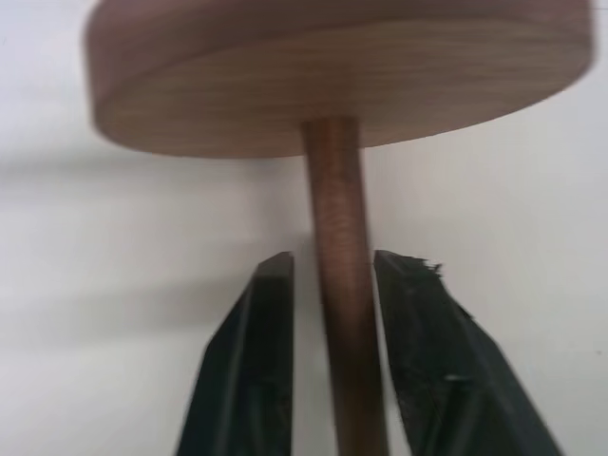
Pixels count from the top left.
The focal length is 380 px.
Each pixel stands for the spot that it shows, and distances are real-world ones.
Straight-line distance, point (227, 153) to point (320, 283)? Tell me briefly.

About 47 mm, straight-line.

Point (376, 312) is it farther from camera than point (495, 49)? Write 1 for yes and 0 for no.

1

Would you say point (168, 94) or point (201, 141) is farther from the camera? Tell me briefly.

Probably point (201, 141).

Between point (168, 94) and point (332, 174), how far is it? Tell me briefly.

Roughly 36 mm in a straight line.

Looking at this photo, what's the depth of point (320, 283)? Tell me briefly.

It's roughly 84 mm from the lens.

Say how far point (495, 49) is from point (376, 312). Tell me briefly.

Approximately 58 mm.

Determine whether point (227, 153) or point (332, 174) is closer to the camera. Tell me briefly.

Point (332, 174) is nearer the lens.

